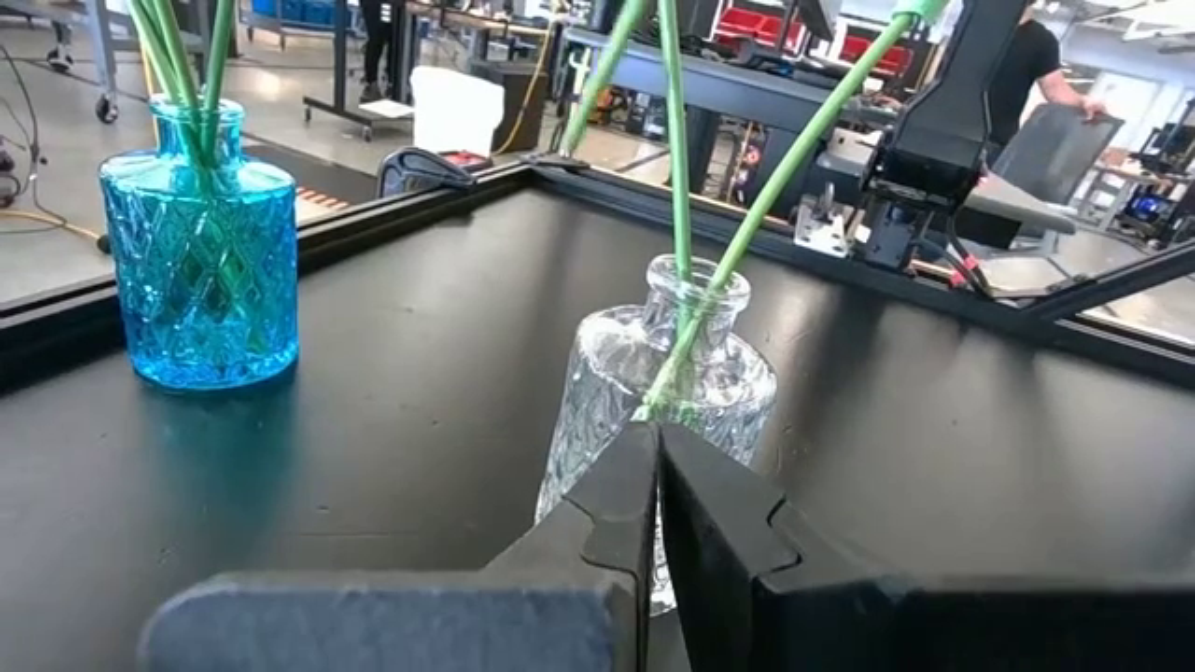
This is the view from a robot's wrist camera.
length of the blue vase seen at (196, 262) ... 10.7 centimeters.
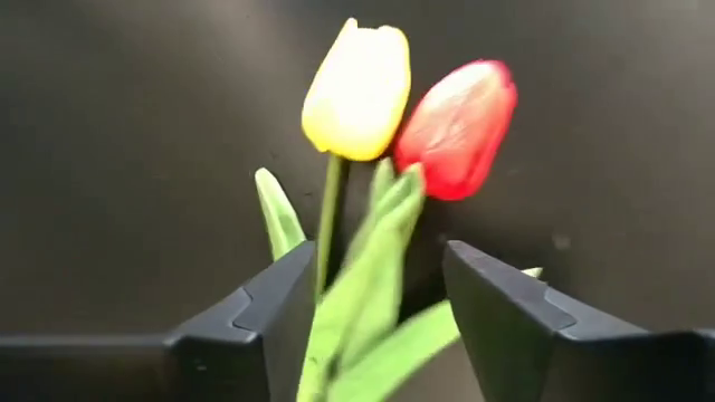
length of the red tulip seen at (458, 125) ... 4.4 centimeters.
